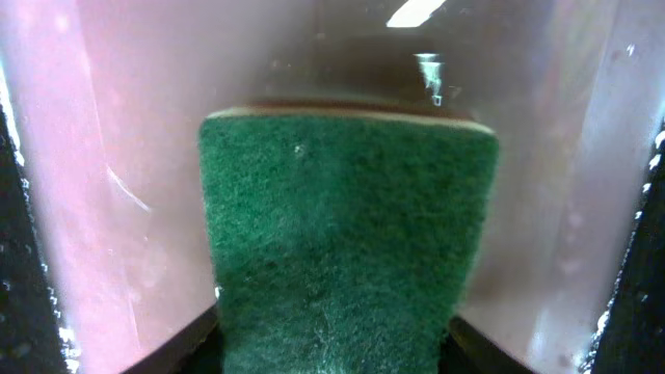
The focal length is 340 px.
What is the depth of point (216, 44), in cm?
8.5
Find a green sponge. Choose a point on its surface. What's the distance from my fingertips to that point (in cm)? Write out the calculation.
Where the fingertips would meet: at (328, 309), depth ≈ 9.5 cm
Green sponge: at (345, 190), depth ≈ 6.4 cm
Forward = object depth - fingertip depth = 6.4 - 9.5 = -3.1 cm
Right of the fingertips ≈ 0.3 cm
Down from the fingertips ≈ -3.4 cm
Total distance = √(forward² + right² + down²) = √((-3.1)² + 0.3² + (-3.4)²) = 4.6 cm
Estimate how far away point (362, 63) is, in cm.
8.3
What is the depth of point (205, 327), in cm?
7.1
